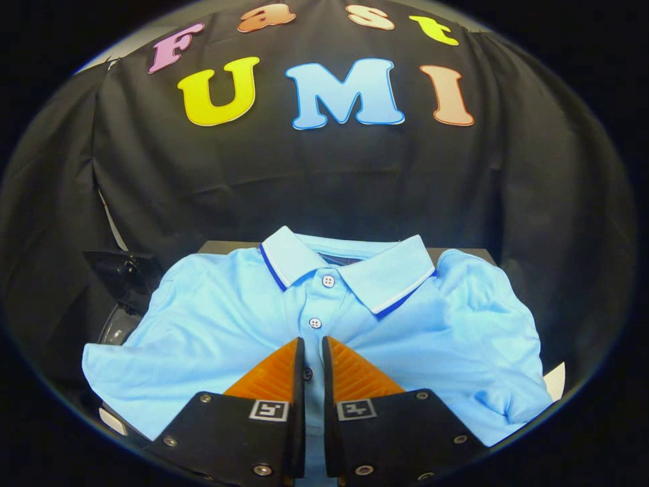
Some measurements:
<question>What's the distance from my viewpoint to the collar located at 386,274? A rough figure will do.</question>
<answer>18 centimeters</answer>
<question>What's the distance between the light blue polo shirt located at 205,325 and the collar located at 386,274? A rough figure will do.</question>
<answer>16 centimeters</answer>
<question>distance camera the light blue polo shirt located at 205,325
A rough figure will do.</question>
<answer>16 centimeters</answer>
